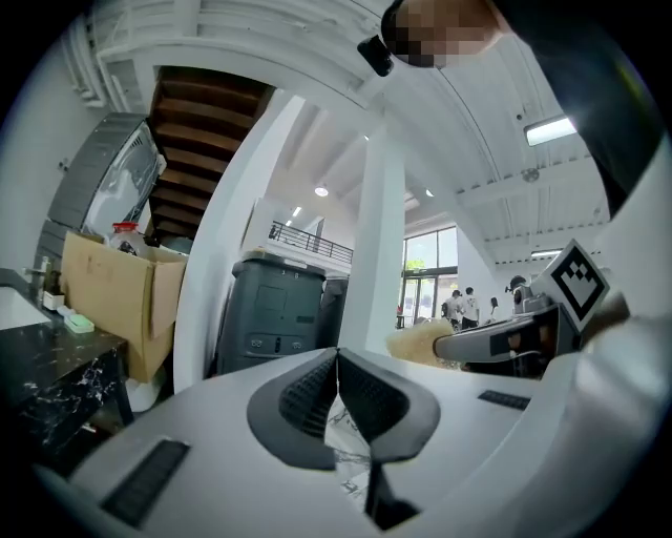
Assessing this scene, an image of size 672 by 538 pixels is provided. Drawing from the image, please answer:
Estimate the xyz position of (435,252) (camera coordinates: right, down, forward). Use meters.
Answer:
(3.913, -0.742, 5.626)

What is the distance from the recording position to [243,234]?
61.68 inches

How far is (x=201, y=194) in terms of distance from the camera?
1535 mm

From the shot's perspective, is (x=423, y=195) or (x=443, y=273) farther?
(x=443, y=273)

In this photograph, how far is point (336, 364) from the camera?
0.10 metres

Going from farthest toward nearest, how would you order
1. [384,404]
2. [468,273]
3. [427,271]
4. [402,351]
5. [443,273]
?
[427,271], [443,273], [468,273], [402,351], [384,404]

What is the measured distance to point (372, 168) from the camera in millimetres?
1054

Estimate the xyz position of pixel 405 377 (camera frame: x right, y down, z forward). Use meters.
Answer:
(0.033, 0.050, 0.064)

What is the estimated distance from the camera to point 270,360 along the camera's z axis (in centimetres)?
75.8

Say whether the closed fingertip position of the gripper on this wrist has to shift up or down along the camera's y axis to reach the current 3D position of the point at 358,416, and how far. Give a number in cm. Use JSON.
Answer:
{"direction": "down", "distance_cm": 3.7}

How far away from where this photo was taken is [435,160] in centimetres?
149.3

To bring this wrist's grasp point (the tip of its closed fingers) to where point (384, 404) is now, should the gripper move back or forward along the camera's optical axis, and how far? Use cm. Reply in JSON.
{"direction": "back", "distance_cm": 4.8}

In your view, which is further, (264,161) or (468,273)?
(468,273)

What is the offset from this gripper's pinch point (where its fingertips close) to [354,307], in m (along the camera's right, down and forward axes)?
(0.097, 0.148, 0.765)

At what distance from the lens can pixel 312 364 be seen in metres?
0.08

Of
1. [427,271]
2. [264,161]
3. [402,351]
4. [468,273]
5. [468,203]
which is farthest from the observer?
[427,271]

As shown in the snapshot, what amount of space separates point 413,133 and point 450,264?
5203 millimetres

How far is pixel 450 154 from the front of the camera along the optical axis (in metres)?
1.35

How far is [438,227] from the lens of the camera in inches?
216.30

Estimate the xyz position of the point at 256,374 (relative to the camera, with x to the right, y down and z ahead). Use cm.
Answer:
(-4.0, 5.2, 6.7)

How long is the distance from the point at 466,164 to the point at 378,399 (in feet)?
8.13

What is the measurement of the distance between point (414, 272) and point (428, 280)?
68.0 cm

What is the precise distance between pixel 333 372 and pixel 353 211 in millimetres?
6112

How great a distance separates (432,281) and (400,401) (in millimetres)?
6669

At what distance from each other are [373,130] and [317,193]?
413.5 cm

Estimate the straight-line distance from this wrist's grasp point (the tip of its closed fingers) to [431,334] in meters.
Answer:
0.11

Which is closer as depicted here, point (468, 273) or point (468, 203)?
point (468, 203)
